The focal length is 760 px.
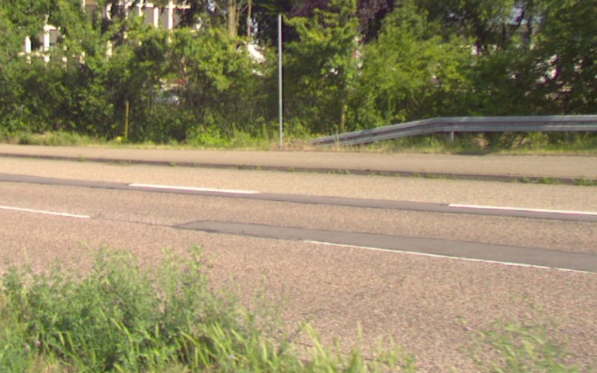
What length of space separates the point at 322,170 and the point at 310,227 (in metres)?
7.21

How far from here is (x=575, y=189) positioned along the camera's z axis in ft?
41.5

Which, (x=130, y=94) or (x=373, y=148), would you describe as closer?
(x=373, y=148)

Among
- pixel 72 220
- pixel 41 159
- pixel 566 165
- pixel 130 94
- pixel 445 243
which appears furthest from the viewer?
pixel 130 94

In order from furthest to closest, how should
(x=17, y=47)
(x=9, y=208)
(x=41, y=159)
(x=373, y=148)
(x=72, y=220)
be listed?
(x=17, y=47), (x=41, y=159), (x=373, y=148), (x=9, y=208), (x=72, y=220)

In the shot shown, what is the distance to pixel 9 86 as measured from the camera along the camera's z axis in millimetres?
27693

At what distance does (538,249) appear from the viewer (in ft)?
23.7

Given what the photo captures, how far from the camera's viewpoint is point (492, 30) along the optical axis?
115ft

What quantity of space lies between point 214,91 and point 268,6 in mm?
20008

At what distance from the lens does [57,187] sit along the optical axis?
13707mm

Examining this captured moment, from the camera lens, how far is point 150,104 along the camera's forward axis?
1160 inches

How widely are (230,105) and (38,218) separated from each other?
55.4 ft

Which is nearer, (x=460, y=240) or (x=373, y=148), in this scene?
(x=460, y=240)

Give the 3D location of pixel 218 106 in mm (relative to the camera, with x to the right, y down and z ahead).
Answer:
(-2798, -2721, 26545)

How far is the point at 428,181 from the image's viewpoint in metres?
14.1

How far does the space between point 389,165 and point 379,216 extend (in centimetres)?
671

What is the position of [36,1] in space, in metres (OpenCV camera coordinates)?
(-13.85, -9.54, 38.42)

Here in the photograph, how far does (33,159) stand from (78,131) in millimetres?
5235

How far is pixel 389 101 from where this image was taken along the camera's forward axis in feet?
78.2

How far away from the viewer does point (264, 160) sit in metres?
18.4

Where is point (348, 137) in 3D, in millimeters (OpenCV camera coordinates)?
(1456, -1458, 23839)

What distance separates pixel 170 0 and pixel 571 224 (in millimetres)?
43848

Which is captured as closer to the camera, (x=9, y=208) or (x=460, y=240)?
(x=460, y=240)
